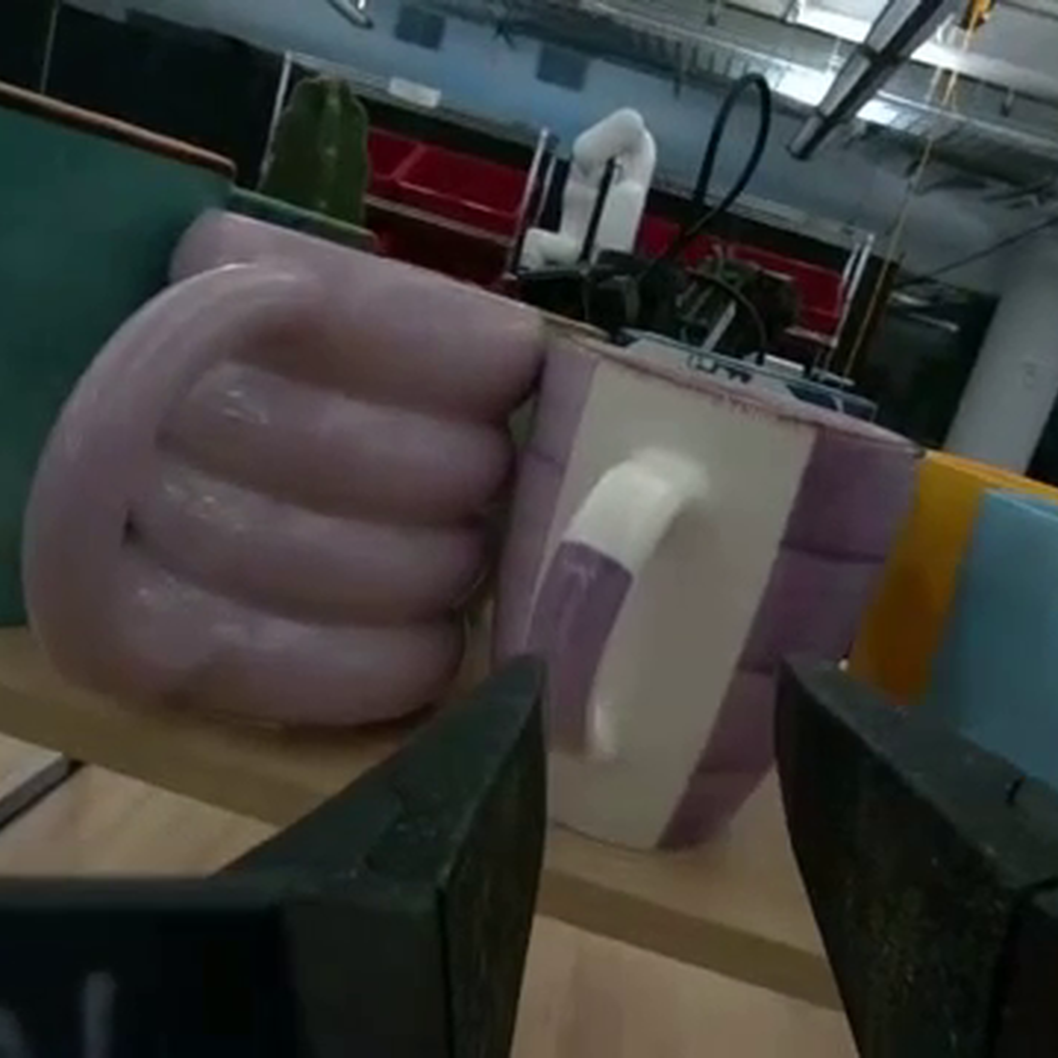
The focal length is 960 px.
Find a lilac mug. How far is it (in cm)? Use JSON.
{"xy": [712, 498], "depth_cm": 17.9}
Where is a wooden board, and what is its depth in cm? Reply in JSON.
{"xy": [706, 906], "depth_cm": 20.1}
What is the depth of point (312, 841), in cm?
6.4
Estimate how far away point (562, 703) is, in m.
0.17
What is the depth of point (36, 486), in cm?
15.1
